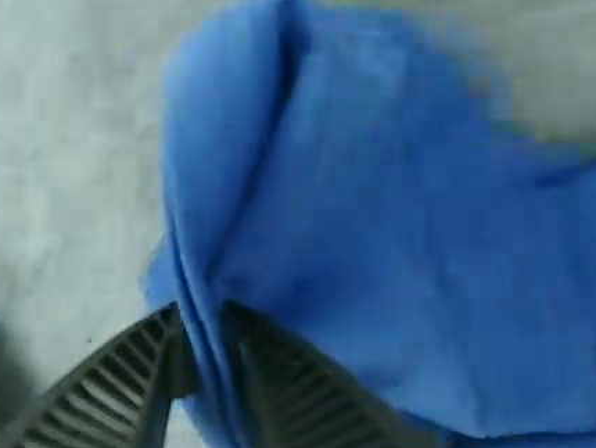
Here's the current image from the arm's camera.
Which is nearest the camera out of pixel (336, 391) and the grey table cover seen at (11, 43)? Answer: Pixel (336, 391).
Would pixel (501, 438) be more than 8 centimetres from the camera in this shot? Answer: Yes.
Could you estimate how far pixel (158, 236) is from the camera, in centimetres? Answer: Roughly 23.4 centimetres.
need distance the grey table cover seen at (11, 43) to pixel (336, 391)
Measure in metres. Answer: Roughly 0.191 metres.
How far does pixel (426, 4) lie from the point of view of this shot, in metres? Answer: Roughly 0.215 metres.
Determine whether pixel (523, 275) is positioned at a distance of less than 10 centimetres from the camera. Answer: No.
